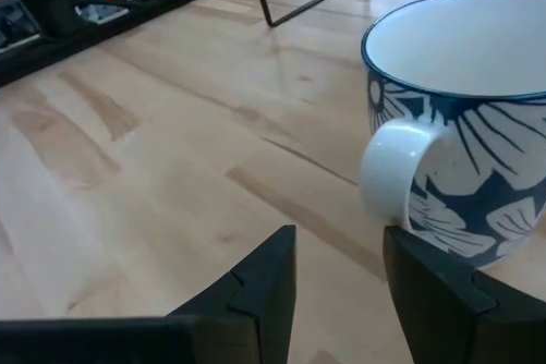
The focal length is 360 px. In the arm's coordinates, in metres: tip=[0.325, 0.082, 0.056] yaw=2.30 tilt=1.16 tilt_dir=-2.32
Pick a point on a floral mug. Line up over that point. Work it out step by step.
Floral mug: pixel (497, 62)
Spot straight below the gripper: (371, 332)
Gap right in the picture ≈ 0.071 m
Gap up in the picture ≈ 0.083 m
Picture right, in the arm's axes = (cos(yaw), sin(yaw)) = (cos(2.30), sin(2.30)) = (-0.666, 0.746)
Picture up, in the arm's axes = (-sin(yaw), cos(yaw)) = (-0.746, -0.666)
Move = gap right × picture right + gap up × picture up = 0.071 × (-0.666, 0.746) + 0.083 × (-0.746, -0.666) = (-0.109, -0.002) m
New position = tip + move = (0.325, 0.082) + (-0.109, -0.002) = (0.216, 0.080) m
Distance to move = √((-0.109)² + (-0.002)²) = 0.109 m
Lined up before the move (within 0.02 m)? 0.109 ≥ 0.02, so no
